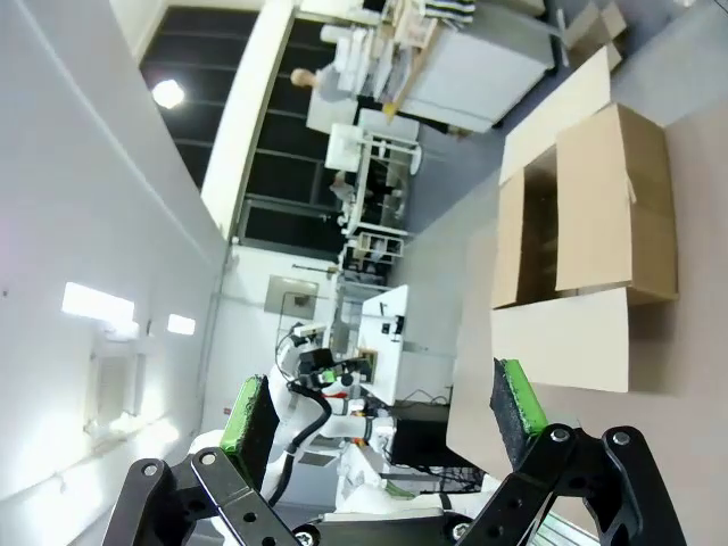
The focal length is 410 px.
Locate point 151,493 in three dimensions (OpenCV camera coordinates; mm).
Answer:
(-52, 51, 80)

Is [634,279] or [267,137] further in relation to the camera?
[267,137]

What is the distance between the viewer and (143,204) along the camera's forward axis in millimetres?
2844

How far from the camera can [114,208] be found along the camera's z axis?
2379 mm

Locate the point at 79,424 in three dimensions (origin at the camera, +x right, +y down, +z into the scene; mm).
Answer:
(-1926, 953, 2142)

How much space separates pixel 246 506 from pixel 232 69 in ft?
20.705

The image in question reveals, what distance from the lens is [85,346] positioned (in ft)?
7.354

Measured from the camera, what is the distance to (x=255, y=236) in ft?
17.902

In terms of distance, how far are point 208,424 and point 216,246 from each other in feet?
8.026

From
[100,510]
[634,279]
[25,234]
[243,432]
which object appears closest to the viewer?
[243,432]

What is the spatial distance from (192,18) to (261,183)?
3.060 meters

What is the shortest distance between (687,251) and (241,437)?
1.811 ft

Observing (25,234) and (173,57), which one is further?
(173,57)

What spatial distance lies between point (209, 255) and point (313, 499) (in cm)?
333.7

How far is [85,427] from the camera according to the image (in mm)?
2237

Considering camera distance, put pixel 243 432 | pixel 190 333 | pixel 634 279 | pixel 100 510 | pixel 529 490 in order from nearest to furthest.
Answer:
pixel 529 490, pixel 243 432, pixel 634 279, pixel 100 510, pixel 190 333

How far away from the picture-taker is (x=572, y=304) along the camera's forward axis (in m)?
0.505

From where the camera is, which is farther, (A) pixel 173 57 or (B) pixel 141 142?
(A) pixel 173 57

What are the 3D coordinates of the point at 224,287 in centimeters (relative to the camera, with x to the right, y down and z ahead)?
(-195.1, 8.2, 534.0)

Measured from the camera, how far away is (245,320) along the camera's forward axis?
533.7 cm

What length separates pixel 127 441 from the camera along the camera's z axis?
9.414ft

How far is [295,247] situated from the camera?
18.130ft

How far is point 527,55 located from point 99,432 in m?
3.636
